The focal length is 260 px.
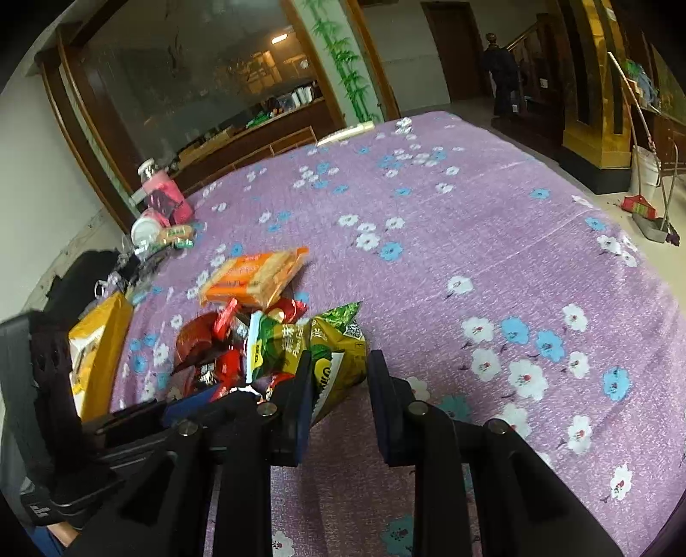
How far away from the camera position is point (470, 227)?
0.212 m

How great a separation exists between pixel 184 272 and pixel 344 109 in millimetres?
1126

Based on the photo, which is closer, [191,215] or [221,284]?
[221,284]

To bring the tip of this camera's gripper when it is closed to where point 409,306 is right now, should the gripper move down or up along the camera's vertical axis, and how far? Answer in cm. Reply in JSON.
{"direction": "up", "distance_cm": 2.4}

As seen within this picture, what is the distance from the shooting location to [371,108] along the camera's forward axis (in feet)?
3.623

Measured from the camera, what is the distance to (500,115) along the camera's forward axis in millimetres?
2149

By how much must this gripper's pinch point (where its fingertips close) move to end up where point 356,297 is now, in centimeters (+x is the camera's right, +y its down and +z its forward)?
(1.0, -3.0, 7.6)

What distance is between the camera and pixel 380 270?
0.217 meters

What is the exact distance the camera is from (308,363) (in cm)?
10.4

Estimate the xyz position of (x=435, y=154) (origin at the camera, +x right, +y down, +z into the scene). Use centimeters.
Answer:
(13.8, -19.7, 33.4)

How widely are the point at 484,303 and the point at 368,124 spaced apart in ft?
1.735

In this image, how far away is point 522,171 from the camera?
0.240m

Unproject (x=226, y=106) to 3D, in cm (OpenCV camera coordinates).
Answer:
(-60.5, -95.5, 103.7)

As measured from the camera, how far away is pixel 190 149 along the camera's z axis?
3.822ft

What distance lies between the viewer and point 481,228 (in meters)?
0.207

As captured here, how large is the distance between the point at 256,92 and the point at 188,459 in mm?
1469

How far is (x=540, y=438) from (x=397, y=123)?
0.584 m

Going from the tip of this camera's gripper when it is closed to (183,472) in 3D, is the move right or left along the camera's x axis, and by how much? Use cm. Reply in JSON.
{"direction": "left", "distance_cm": 4.2}

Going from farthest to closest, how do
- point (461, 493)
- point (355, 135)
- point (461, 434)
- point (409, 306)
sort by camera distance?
point (355, 135) > point (409, 306) > point (461, 434) > point (461, 493)

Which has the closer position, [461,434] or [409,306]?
[461,434]

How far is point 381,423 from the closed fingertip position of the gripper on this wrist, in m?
0.054

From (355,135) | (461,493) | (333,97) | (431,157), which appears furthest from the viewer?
(333,97)

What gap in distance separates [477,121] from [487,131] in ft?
10.103

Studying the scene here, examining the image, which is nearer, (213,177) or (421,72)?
(213,177)

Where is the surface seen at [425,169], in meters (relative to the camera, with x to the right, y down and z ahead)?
(0.110, -0.158, 0.311)

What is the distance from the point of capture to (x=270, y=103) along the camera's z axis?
1039mm

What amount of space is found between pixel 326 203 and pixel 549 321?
0.947 ft
